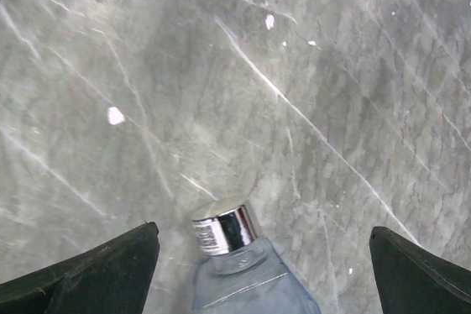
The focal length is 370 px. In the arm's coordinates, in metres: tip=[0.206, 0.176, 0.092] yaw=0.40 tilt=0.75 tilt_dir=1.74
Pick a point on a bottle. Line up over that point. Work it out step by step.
Bottle: at (255, 309)
Spot straight below the gripper: (247, 213)
Gap right in the image ≈ 0.001 m
Gap up in the image ≈ -0.048 m
Image right, in the arm's axes = (cos(yaw), sin(yaw)) = (cos(0.40), sin(0.40)) = (0.921, 0.389)
Image up, in the arm's axes = (-sin(yaw), cos(yaw)) = (-0.389, 0.921)
Move = gap right · image right + gap up · image up = 0.001 · (0.921, 0.389) + (-0.048) · (-0.389, 0.921) = (0.020, -0.044) m
Goal = tip + move = (0.206, 0.176) + (0.020, -0.044) = (0.226, 0.132) m
Distance to move = √(0.020² + (-0.044)²) = 0.048 m
Already lined up (within 0.02 m)? 0.048 ≥ 0.02, so no
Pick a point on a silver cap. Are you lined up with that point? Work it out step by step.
Silver cap: at (226, 226)
Spot straight below the gripper: (247, 213)
Gap right in the image ≈ -0.012 m
Gap up in the image ≈ -0.006 m
Image right, in the arm's axes = (cos(yaw), sin(yaw)) = (cos(0.40), sin(0.40)) = (0.921, 0.389)
Image up, in the arm's axes = (-sin(yaw), cos(yaw)) = (-0.389, 0.921)
Move = gap right · image right + gap up · image up = -0.012 · (0.921, 0.389) + (-0.006) · (-0.389, 0.921) = (-0.009, -0.010) m
Goal = tip + move = (0.206, 0.176) + (-0.009, -0.010) = (0.197, 0.166) m
Distance to move = √((-0.009)² + (-0.010)²) = 0.013 m
Lined up (within 0.02 m)? 0.013 < 0.02, so yes
